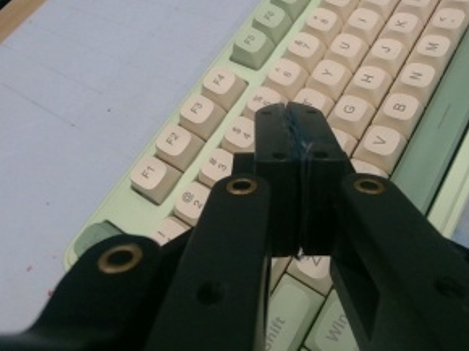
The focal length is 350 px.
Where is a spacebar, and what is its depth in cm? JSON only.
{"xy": [437, 136], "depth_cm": 14.4}
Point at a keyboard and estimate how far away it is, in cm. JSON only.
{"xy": [387, 42], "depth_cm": 17.2}
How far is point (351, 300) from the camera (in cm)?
7.4
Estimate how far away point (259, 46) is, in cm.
18.2
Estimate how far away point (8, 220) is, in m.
0.217
